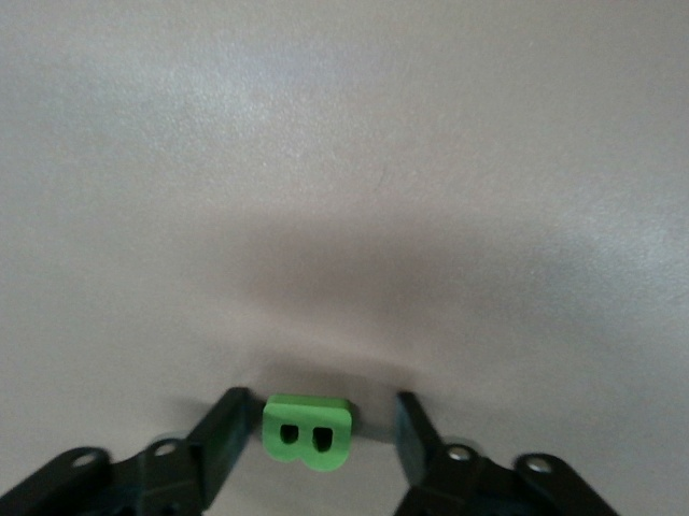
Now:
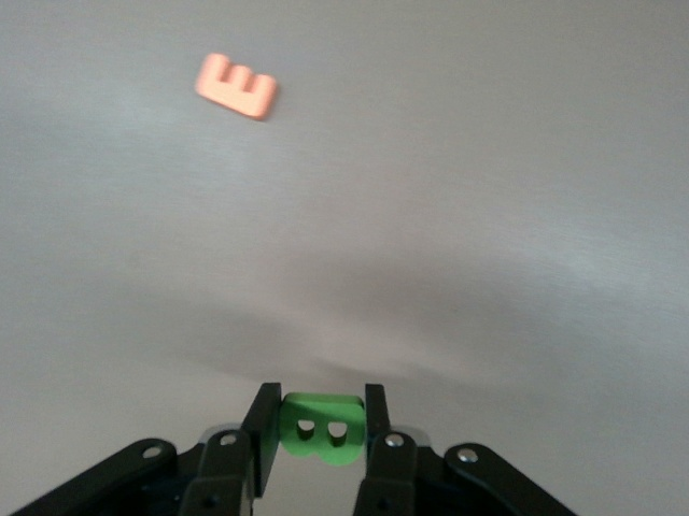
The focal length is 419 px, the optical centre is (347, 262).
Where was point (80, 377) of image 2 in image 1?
[290, 350]
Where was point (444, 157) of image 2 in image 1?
out of view
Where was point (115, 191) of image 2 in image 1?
[364, 63]
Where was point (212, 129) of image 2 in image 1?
out of view
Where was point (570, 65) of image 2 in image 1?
out of view
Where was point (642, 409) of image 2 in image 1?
out of view
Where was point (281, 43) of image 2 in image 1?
out of view
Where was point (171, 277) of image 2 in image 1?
[441, 201]
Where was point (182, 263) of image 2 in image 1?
[460, 180]
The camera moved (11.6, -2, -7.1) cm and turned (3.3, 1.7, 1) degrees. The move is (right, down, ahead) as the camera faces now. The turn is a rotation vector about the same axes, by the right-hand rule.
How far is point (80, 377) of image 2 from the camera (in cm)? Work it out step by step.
Match in image 1: (290, 350)
Lens distortion: small
With the camera's turn undone = (290, 350) rotated by (-3.3, -1.7, -1) degrees = (278, 377)
Parallax in x = 278 - 80 = 198 px
Pixels from centre = 278 - 347 = -69 px
Depth = (focal length × move right - pixels from centre × move ahead) / parallax = (419 × 11.6 - (-69) × (-7.1)) / 198 = (4860.4 - 489.9) / 198 = 4370.5 / 198 = 22.1 cm
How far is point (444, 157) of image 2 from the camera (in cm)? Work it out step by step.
Match in image 1: out of view, so can't triangulate
Depth ≈ 20.6 cm
